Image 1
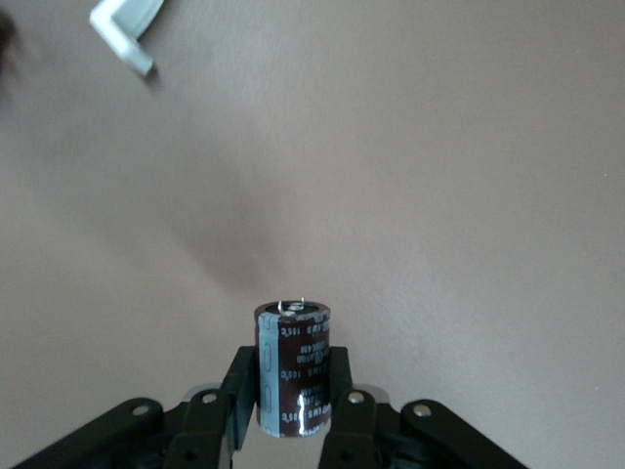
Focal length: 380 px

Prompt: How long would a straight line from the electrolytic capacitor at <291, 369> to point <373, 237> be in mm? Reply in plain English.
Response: That's roughly 115 millimetres.

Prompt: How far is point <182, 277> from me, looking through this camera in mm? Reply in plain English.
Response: Around 227 millimetres.

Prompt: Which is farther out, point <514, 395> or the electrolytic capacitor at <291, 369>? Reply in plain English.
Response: Point <514, 395> is the more distant one.

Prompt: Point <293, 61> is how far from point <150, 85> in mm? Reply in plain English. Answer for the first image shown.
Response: roughly 80 millimetres

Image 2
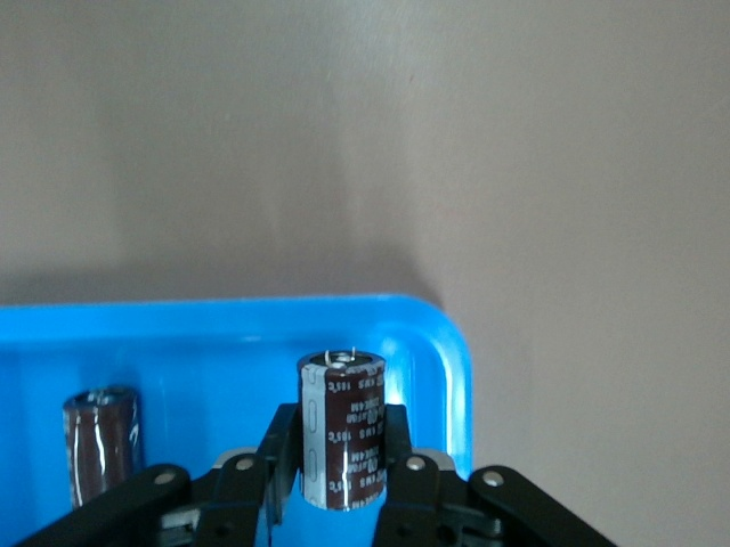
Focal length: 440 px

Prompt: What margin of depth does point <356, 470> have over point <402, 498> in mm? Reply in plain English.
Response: Approximately 39 millimetres.

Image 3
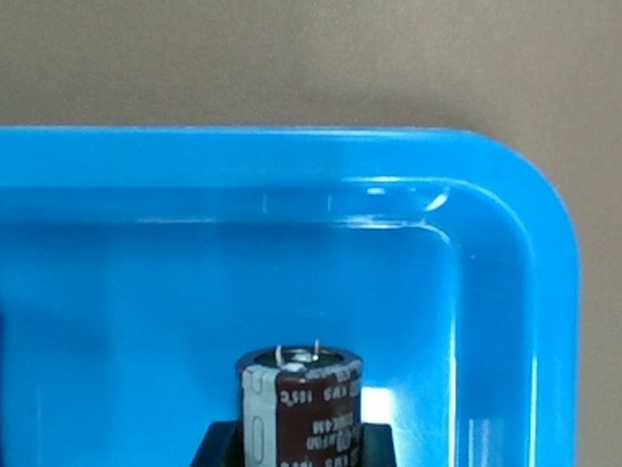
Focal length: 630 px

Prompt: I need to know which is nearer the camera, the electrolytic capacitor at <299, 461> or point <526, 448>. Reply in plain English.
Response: The nearer one is the electrolytic capacitor at <299, 461>.

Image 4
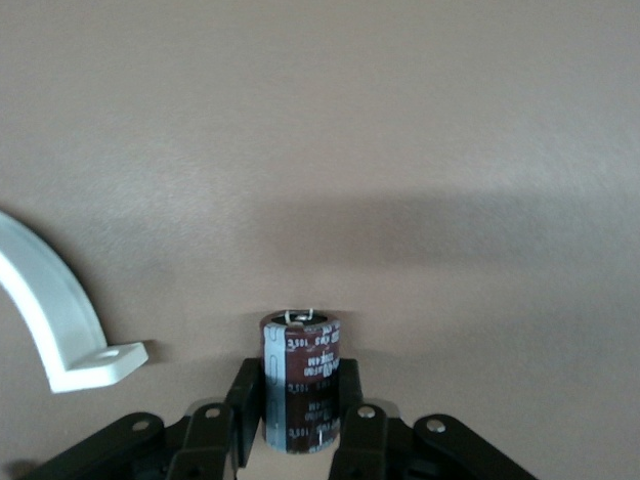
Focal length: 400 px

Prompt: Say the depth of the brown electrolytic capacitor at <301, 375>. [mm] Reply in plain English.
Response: The camera is 138 millimetres from the brown electrolytic capacitor at <301, 375>.

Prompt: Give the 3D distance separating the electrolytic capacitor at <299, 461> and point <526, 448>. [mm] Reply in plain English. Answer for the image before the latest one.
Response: Approximately 64 millimetres.

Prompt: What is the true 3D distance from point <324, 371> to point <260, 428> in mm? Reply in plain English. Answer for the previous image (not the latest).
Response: ~19 millimetres

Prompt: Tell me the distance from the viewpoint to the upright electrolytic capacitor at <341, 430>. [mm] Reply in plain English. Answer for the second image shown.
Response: That's 135 millimetres.

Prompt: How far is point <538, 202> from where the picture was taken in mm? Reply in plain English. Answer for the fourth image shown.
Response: I'd say 164 millimetres.

